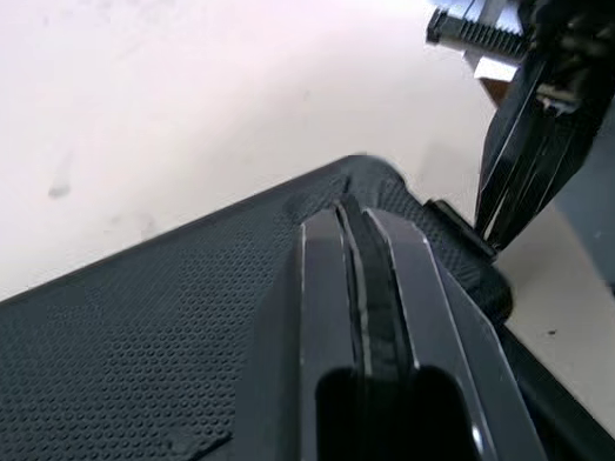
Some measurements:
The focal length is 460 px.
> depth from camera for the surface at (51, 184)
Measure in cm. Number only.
22.3
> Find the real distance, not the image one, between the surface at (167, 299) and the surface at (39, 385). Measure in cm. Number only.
3.3
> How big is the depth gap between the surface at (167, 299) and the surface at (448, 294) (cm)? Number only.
4.9
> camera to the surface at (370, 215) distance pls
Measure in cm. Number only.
8.3
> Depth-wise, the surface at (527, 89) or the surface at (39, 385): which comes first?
surface at (39, 385)
